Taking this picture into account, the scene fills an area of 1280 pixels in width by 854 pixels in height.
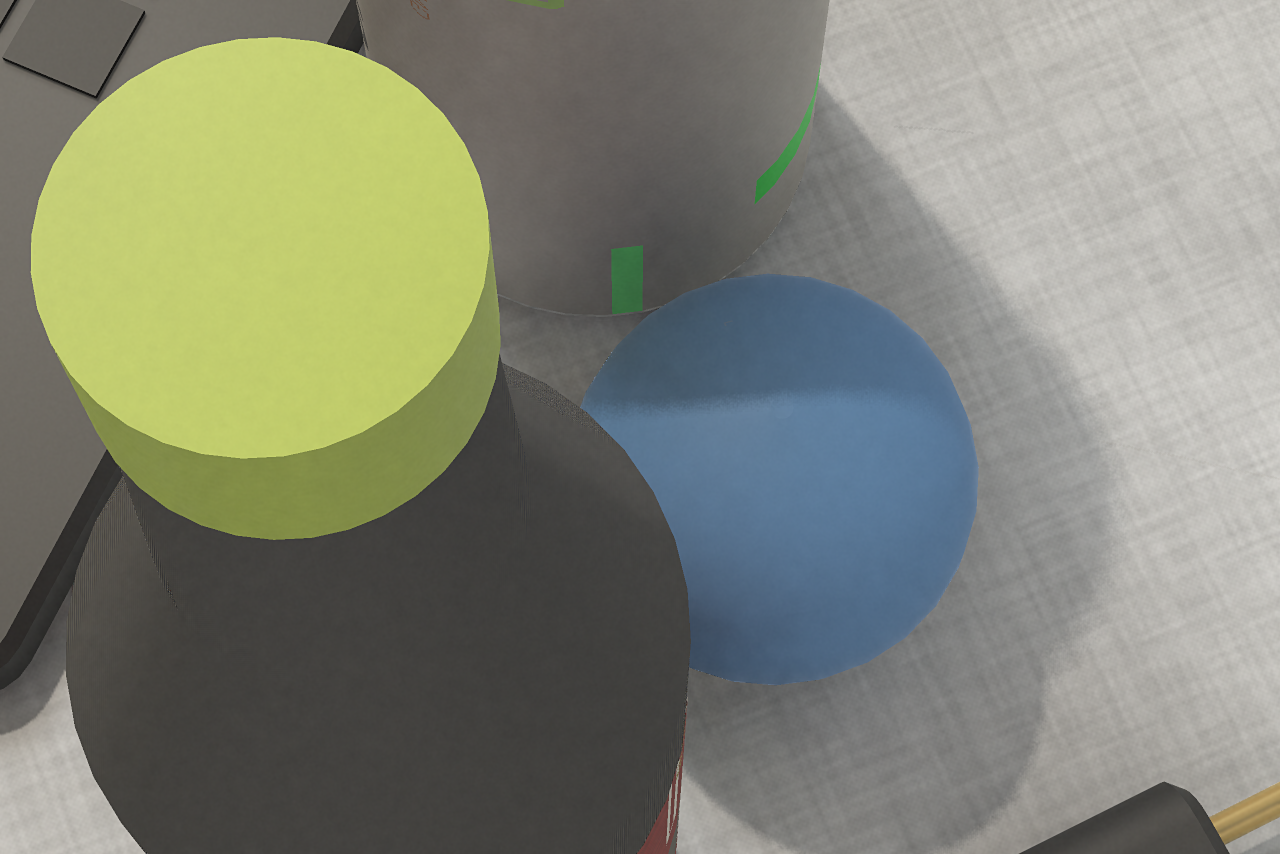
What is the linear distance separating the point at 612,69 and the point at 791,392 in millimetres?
49

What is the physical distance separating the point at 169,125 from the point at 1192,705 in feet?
0.84

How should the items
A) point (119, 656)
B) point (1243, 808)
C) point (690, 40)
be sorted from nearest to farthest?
point (119, 656)
point (690, 40)
point (1243, 808)

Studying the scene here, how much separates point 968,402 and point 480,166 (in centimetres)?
8.8

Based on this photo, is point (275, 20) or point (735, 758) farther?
point (275, 20)

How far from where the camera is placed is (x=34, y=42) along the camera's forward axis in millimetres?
436

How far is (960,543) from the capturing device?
38.5 centimetres

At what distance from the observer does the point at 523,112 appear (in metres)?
0.37

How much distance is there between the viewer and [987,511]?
16.69 inches

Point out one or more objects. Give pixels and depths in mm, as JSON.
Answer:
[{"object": "bottle", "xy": [340, 491], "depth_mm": 191}]

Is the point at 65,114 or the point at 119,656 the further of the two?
the point at 65,114

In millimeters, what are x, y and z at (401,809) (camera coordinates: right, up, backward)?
(-21, -33, -247)

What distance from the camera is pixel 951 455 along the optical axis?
1.245 ft

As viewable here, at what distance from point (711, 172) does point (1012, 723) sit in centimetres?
9.2

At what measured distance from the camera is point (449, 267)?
0.19 meters

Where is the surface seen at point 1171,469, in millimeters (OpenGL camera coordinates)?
(79, -6, -426)

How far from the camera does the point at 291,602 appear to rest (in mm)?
212

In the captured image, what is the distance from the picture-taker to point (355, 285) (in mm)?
186
